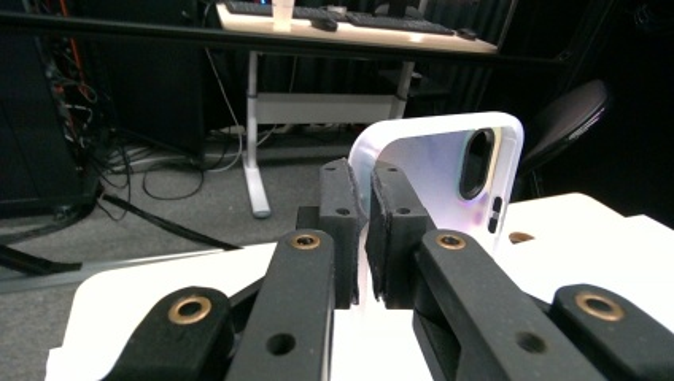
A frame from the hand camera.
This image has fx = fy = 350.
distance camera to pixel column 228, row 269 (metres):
0.37
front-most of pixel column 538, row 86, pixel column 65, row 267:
pixel column 65, row 267
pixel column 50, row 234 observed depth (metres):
1.19
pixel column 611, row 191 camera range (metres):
1.14
